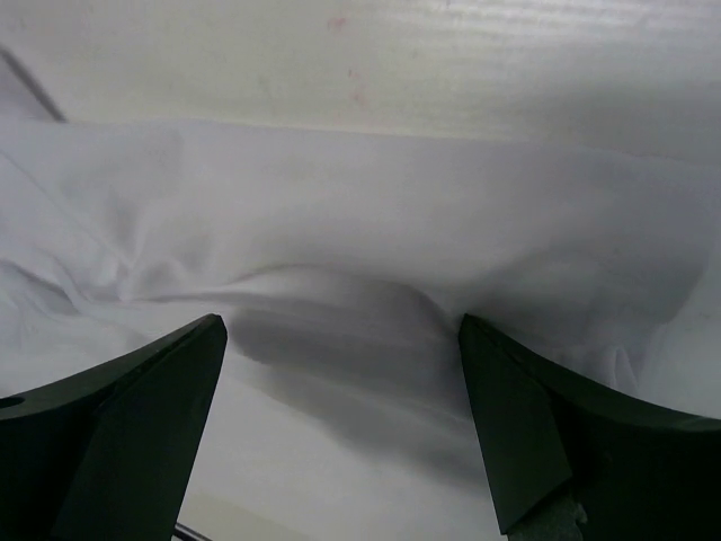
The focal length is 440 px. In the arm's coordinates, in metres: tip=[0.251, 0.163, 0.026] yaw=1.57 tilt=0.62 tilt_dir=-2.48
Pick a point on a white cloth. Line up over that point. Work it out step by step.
White cloth: at (341, 250)
Going straight down, the gripper lands at: (360, 307)
Gap right in the picture ≈ -0.007 m
Gap up in the picture ≈ 0.021 m
Picture right, in the arm's axes = (cos(yaw), sin(yaw)) = (cos(1.57), sin(1.57)) = (0.001, 1.000)
Picture up, in the arm's axes = (-sin(yaw), cos(yaw)) = (-1.000, 0.001)
Move = gap right * picture right + gap up * picture up = -0.007 * (0.001, 1.000) + 0.021 * (-1.000, 0.001) = (-0.021, -0.007) m
Target = tip + move = (0.251, 0.163) + (-0.021, -0.007) = (0.230, 0.156) m
Length of the move = sqrt((-0.021)^2 + (-0.007)^2) = 0.022 m
Lined up to begin with (within 0.02 m)? 0.022 >= 0.02, so no
